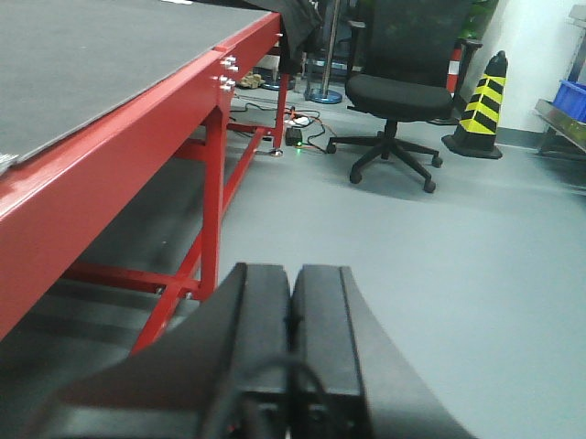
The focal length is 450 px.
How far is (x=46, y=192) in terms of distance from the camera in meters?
0.35

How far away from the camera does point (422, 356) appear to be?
130.1cm

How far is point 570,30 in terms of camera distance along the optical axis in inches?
104.13

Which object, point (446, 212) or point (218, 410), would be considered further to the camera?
point (446, 212)

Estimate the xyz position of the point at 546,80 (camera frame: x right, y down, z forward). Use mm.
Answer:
(1595, -710, 2772)

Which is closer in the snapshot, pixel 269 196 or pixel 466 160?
pixel 269 196

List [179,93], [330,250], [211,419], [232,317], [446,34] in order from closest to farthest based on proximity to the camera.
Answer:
[211,419] → [232,317] → [179,93] → [330,250] → [446,34]

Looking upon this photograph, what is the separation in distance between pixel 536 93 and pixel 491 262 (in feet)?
5.11

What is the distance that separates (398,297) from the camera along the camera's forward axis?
151.7 centimetres

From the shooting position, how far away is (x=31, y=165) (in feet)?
1.21

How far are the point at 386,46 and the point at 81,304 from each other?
186.2 cm

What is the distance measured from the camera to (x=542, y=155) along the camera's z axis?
2.96 m

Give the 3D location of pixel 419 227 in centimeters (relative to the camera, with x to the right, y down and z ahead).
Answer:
(58.7, 13.1, 195.1)

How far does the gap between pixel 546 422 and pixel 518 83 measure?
223.9 centimetres

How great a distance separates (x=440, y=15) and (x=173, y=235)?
168.6 centimetres

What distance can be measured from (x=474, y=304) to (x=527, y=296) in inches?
8.98

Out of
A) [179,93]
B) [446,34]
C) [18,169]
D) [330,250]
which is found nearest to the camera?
[18,169]

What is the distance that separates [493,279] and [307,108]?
6.488ft

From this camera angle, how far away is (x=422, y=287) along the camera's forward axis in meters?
1.58

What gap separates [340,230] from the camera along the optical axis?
6.071 ft

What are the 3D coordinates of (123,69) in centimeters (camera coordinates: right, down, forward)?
(-23.6, -18.8, 67.2)

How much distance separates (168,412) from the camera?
0.06m

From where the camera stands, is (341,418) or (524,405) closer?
(341,418)
